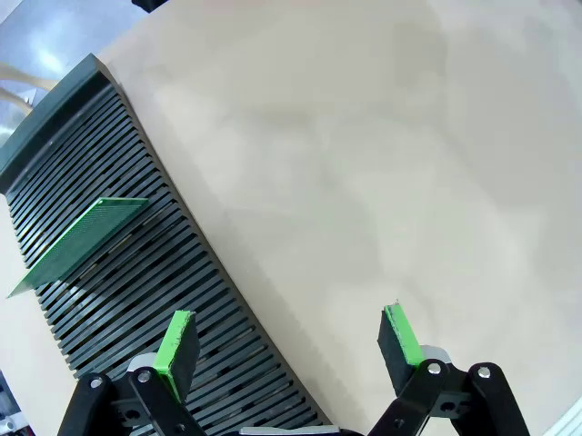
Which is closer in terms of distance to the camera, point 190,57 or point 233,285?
point 233,285

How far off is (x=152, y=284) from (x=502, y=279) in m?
0.28

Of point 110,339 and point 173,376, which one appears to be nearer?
point 173,376

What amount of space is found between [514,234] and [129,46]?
41.8 centimetres

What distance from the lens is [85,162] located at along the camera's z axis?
9.98 inches

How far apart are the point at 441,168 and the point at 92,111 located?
0.31m

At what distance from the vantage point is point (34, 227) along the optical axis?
0.25 meters

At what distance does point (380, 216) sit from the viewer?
9.60 inches

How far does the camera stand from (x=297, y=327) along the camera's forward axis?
23.9 centimetres

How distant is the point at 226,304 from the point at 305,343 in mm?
66

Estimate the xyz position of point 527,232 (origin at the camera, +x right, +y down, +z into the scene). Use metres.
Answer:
(0.202, 0.008, 0.229)

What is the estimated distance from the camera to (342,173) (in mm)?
251

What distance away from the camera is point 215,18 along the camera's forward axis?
28.4 centimetres

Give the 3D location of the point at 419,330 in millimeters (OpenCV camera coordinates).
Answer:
(99, 82, 230)

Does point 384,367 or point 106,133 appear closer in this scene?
point 384,367

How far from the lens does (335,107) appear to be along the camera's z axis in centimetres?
25.9

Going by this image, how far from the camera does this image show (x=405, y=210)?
0.24 metres

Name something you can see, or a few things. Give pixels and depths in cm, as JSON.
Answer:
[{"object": "PCB", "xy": [83, 241], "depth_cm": 20.9}, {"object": "bare table", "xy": [365, 136], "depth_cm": 25.3}, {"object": "slotted black rack", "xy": [137, 299], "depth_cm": 23.2}]
